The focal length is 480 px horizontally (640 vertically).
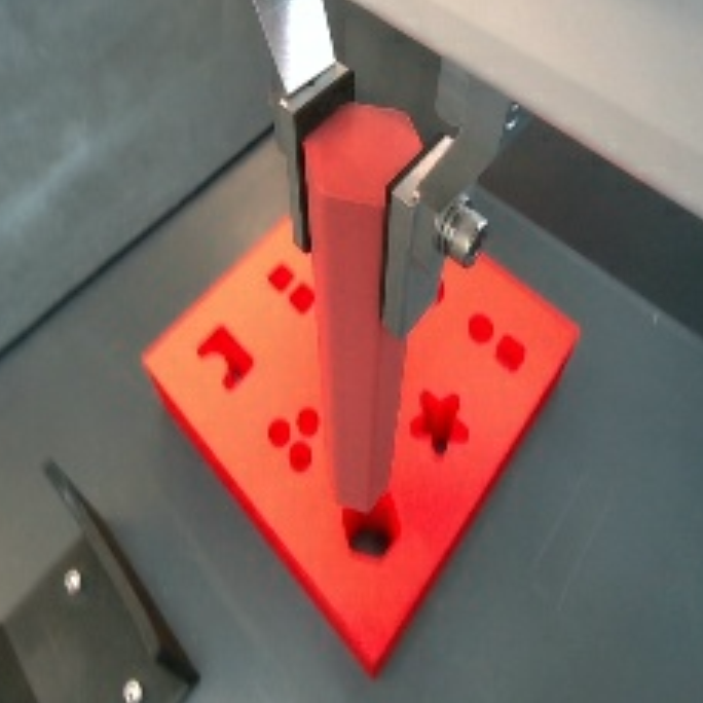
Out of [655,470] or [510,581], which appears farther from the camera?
[655,470]

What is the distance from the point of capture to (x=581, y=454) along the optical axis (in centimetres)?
36.1

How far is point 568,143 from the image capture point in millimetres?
404

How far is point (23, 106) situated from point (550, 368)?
18.75 inches

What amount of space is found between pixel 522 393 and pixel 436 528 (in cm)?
9.7

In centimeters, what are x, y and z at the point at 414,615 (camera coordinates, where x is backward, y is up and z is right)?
(-31.1, -12.9, 4.1)

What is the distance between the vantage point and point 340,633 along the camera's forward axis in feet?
0.97

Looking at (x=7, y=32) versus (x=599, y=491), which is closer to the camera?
(x=599, y=491)

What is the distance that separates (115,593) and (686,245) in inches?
18.12

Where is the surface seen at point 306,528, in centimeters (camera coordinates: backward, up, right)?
(-28.9, -8.1, -2.7)

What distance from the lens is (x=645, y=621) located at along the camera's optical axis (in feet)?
1.01

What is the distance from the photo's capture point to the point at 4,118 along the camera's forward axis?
16.41 inches

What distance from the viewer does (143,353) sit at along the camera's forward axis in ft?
1.34

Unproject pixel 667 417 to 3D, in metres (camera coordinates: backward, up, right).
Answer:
(-0.373, -0.038, 0.243)

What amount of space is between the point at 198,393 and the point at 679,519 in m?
0.34

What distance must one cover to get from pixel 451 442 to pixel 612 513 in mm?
127

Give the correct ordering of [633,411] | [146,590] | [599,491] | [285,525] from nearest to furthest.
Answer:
[285,525]
[146,590]
[599,491]
[633,411]

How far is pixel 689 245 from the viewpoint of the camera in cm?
37.7

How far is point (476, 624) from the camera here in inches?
12.16

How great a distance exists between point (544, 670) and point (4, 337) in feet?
1.53

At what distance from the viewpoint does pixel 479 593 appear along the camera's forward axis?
0.32 meters

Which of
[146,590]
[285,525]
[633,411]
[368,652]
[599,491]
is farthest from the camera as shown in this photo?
[633,411]

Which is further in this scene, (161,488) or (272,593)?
(161,488)
